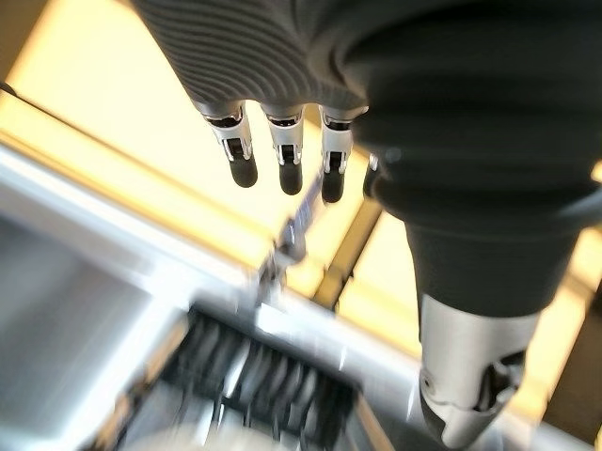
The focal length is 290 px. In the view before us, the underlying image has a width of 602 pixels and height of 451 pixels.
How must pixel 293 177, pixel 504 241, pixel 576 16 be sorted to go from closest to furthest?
1. pixel 576 16
2. pixel 504 241
3. pixel 293 177

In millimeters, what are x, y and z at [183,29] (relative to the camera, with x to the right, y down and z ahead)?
(-28, -47, 66)

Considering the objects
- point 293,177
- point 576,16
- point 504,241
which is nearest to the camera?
point 576,16

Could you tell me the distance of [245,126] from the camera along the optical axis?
138 millimetres

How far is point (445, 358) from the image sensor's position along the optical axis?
9.3 cm

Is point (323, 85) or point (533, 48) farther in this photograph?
point (323, 85)

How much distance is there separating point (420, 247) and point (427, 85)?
0.126 ft

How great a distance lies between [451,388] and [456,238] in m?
0.061

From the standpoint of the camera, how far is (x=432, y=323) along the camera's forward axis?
0.090 meters

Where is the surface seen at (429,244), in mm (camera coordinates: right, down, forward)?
(30, 1, 73)

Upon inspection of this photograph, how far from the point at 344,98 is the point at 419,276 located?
0.056 meters

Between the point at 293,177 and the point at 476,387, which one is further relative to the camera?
the point at 293,177

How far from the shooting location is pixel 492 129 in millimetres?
51

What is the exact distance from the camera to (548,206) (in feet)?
0.182

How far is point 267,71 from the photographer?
0.244ft

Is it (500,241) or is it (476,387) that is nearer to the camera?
(500,241)

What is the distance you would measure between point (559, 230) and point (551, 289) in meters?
0.022

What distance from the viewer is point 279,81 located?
7.8 cm

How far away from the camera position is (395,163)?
6.3cm

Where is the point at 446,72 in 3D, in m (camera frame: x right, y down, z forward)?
(0.023, -0.028, 0.049)

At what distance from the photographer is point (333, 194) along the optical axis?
0.187 m

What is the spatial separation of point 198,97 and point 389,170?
0.067 meters
